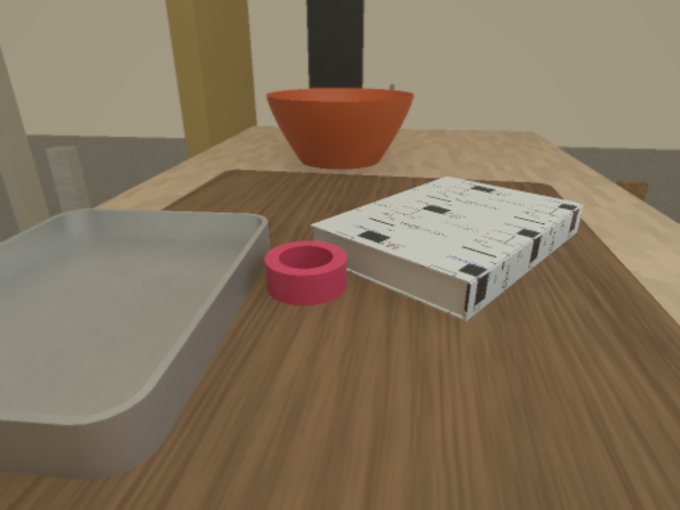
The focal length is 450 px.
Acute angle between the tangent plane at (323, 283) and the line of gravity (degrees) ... 0
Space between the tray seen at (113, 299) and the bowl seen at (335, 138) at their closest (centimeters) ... 20.2
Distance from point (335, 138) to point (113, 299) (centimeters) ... 31.3
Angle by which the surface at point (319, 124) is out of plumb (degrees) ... 23
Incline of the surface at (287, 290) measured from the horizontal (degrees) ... 90
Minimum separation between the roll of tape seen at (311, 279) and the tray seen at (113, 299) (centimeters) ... 0.8
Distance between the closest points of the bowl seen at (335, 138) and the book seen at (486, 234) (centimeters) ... 11.9
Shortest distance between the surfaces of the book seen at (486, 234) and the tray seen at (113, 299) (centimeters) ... 2.9
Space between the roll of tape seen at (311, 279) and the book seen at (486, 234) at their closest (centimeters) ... 0.6
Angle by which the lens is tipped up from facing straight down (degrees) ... 65
